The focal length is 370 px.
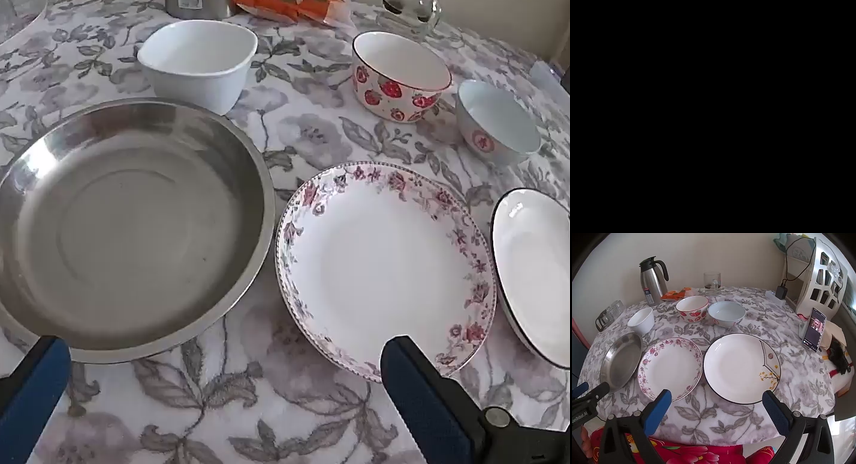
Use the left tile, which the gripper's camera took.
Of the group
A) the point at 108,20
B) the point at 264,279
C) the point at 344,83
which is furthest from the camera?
the point at 108,20

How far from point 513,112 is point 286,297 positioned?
14.11 inches

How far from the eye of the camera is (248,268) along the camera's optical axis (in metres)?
0.23

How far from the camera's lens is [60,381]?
84 mm

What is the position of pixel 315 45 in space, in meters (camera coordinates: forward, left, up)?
(0.436, -0.048, 0.240)

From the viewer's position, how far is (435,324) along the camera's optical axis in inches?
10.09

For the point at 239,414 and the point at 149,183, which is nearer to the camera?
the point at 239,414

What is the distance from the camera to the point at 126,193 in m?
0.28

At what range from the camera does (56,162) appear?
0.28m

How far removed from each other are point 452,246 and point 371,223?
0.07 meters

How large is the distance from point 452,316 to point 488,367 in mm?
55

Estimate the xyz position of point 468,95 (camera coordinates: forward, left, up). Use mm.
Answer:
(365, -216, 153)

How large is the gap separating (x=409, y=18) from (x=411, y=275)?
0.41m

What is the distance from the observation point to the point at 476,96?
37.1cm

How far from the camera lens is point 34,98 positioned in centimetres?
33.6

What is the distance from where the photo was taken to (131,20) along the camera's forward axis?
446 mm

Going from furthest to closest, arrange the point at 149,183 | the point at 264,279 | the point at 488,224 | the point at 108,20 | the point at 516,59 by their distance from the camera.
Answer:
the point at 516,59, the point at 108,20, the point at 488,224, the point at 149,183, the point at 264,279

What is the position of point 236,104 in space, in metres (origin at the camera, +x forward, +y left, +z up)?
(0.359, 0.047, 0.130)

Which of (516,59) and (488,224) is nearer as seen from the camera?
(488,224)

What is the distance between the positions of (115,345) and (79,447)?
0.07 meters

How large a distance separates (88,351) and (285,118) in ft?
0.90

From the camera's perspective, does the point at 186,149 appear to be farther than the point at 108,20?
No

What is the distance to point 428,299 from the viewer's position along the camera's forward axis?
10.50 inches
